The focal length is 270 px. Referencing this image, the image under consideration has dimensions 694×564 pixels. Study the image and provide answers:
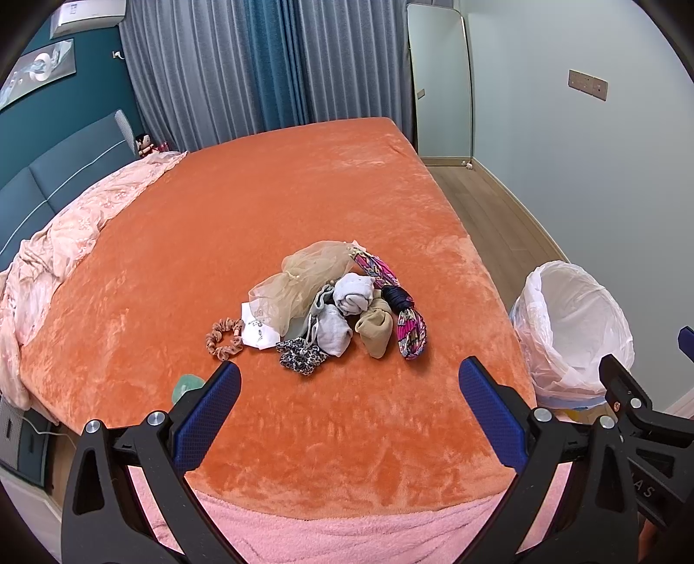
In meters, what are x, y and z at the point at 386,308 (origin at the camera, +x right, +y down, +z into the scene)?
(0.054, 0.036, 0.361)

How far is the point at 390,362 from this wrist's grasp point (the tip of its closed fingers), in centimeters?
22.5

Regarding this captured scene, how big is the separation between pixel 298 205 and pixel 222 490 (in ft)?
2.094

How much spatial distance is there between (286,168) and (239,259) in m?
0.500

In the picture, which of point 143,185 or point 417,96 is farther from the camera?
point 417,96

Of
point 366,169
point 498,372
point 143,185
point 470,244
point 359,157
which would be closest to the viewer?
point 498,372

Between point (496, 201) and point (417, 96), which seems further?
point (417, 96)

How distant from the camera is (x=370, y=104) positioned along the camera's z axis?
1723 millimetres

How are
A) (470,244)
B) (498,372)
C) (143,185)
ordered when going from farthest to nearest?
(143,185)
(470,244)
(498,372)

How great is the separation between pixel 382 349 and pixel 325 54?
6.754 ft

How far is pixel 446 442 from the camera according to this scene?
0.252 meters

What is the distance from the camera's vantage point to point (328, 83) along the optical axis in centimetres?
158.1

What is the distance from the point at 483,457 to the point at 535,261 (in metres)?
1.213

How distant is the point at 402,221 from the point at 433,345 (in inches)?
12.20

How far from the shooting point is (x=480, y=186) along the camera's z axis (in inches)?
65.74

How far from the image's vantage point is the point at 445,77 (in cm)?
153.3

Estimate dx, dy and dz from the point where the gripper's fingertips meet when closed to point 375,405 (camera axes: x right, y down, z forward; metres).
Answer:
(0.034, 0.114, 0.167)

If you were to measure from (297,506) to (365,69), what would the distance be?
7.382 feet

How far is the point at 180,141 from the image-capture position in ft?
5.838

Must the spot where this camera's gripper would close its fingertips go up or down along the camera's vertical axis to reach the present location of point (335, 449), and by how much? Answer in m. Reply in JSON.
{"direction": "down", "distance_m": 0.157}

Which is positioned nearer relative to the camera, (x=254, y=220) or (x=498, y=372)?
(x=498, y=372)

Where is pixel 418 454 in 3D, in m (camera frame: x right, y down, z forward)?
(0.080, 0.194, 0.248)

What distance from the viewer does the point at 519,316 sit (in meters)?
0.357

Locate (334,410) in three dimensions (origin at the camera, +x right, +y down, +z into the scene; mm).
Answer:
(-16, 156, 299)

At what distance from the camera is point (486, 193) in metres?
1.600

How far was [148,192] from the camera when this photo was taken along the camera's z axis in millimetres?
1084

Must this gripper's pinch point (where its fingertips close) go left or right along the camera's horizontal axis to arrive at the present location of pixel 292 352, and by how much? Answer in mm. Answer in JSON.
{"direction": "left", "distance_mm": 71}
